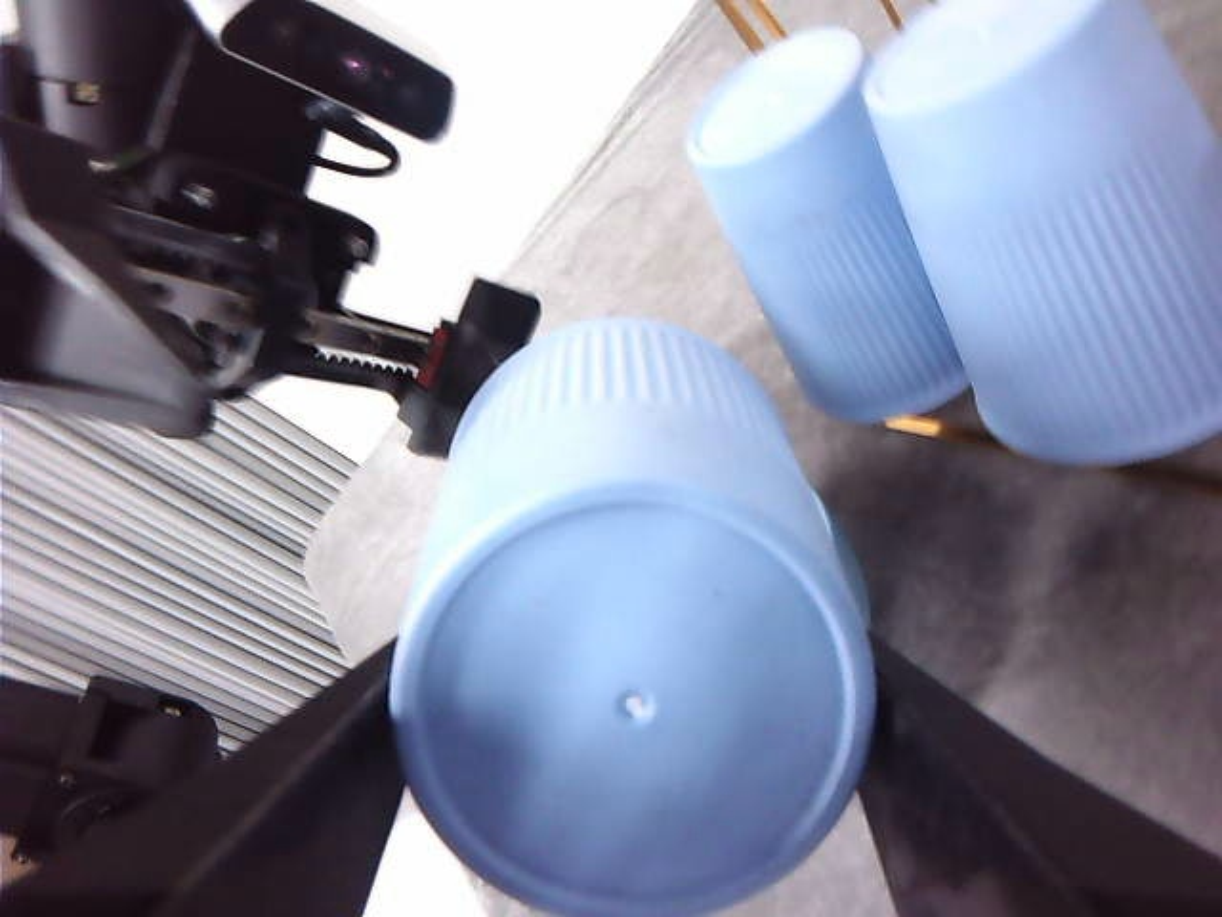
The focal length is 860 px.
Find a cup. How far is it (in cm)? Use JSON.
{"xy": [634, 677], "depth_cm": 9.6}
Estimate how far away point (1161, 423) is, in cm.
21.5
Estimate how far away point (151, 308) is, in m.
0.198
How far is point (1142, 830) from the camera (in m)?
0.074
